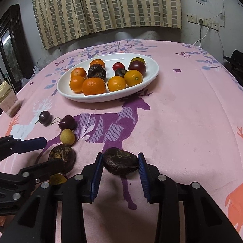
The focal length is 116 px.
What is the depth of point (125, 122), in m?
0.18
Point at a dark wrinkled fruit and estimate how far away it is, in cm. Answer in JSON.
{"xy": [120, 163], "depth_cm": 10.1}
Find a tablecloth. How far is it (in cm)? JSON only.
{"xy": [185, 115], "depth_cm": 16.6}
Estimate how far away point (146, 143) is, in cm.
15.0
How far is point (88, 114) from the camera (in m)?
0.20
